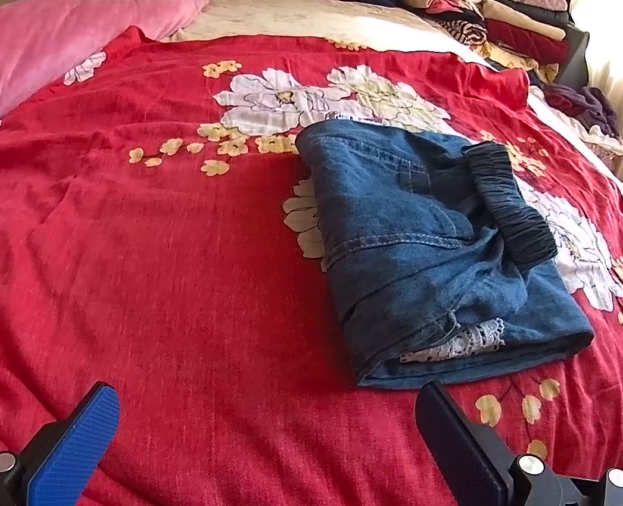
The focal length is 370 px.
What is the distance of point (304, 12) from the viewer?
101.1 centimetres

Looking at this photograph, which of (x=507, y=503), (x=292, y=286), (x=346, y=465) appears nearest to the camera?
(x=507, y=503)

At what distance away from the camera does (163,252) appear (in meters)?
0.214

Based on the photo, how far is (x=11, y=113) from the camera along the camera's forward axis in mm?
356

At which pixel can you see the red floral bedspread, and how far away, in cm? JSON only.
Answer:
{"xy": [147, 277], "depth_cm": 19.8}

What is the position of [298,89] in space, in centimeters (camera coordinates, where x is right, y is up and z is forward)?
(-1.1, 19.0, 39.7)

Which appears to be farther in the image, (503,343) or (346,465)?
(503,343)

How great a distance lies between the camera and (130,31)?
0.514 metres

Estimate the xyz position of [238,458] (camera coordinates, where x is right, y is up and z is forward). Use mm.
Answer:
(-30, -90, 140)

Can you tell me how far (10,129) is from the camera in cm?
29.0

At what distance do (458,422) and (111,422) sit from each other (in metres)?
0.101

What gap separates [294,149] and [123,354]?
217 millimetres

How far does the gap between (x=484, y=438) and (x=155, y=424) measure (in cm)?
13.6

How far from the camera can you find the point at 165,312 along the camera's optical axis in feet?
0.605

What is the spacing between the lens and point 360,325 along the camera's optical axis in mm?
162

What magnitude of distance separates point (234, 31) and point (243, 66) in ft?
1.449

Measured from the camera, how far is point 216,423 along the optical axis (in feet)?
0.488
